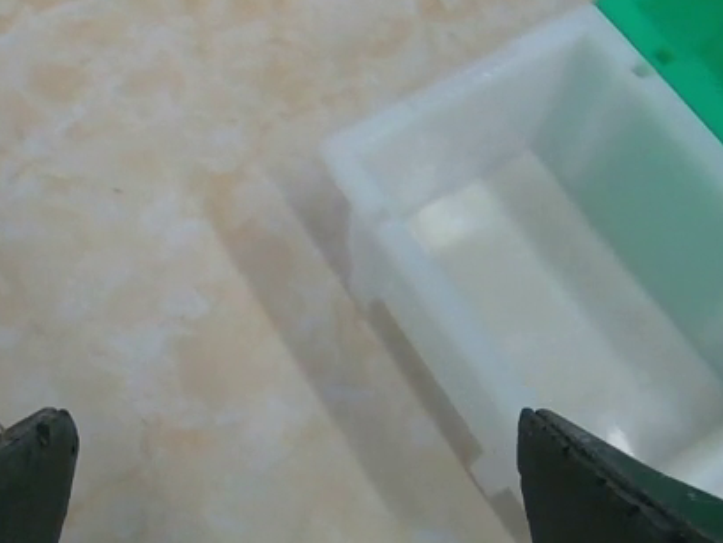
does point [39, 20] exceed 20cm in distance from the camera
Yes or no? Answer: Yes.
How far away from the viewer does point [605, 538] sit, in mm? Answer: 106mm.
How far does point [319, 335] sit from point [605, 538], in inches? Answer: 8.9in.
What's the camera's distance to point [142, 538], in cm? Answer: 28.7cm.
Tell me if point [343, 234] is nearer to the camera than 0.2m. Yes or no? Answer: No.
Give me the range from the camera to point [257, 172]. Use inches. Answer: 14.0in.
